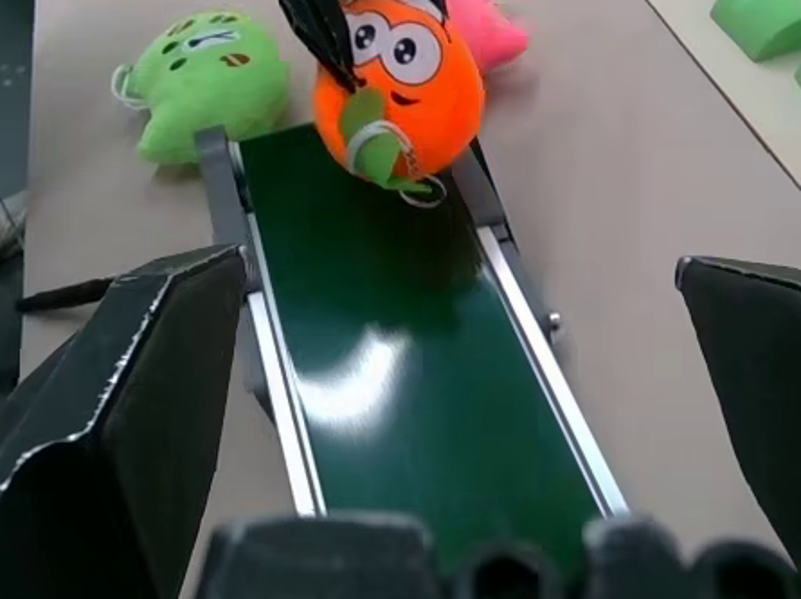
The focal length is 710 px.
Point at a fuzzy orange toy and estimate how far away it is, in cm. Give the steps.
Pixel: (413, 116)
Opposite edges: (336, 157), (449, 22)
Span in pixels = √((449 - 336)² + (157 - 22)²) = 176 px
Physical span ≈ 6.4 cm
Distance = focal length · physical span / span in pixels = 710 · 6.4 / 176 = 25.8 cm
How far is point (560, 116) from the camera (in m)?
0.397
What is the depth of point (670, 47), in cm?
42.8
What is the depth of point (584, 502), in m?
0.214
